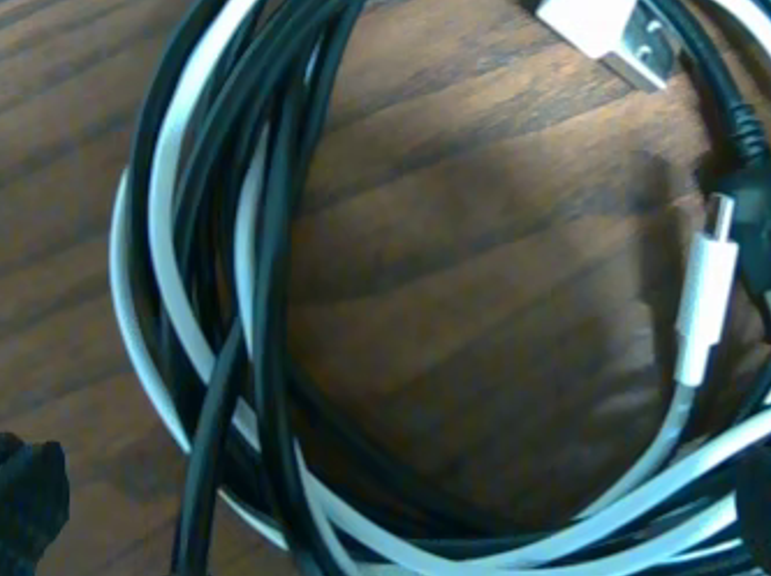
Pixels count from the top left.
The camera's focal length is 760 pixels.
[INFO] the plug at [596, 10] forward separation from the jaw tips along the gripper's pointing direction: 58 millimetres.
[INFO] gripper aim correction toward the plug at [596, 10]: Right 32 millimetres; up 48 millimetres.
